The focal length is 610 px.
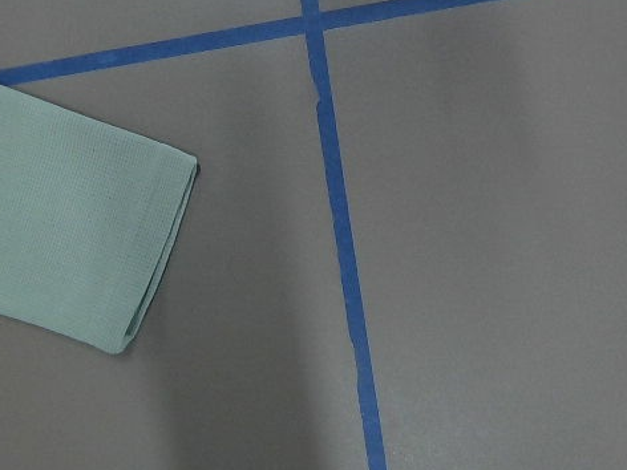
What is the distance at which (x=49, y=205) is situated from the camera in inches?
14.44

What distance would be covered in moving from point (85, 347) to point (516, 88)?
288 millimetres

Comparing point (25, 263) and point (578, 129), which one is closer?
point (578, 129)

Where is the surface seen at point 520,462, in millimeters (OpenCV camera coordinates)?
(116, 128, 342)

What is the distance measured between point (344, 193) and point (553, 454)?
0.187m

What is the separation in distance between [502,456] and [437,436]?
3.8 cm

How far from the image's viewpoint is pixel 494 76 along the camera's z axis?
0.334 metres

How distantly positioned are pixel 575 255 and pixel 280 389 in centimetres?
18.2

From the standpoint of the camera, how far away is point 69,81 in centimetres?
36.2

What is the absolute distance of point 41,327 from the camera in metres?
0.371

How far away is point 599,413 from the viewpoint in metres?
0.336

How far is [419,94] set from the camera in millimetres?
339

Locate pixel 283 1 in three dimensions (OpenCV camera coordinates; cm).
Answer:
(-1.7, -13.2, 34.5)

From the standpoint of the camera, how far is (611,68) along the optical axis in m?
0.326

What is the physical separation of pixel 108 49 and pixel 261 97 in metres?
0.094

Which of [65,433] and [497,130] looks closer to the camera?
[497,130]

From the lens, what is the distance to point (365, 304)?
34.8 cm

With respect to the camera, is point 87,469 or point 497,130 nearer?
point 497,130

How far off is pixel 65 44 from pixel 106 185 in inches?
3.37

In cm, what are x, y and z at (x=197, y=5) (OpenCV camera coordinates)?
(-6.6, -13.1, 35.1)

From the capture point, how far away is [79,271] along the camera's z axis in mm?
366
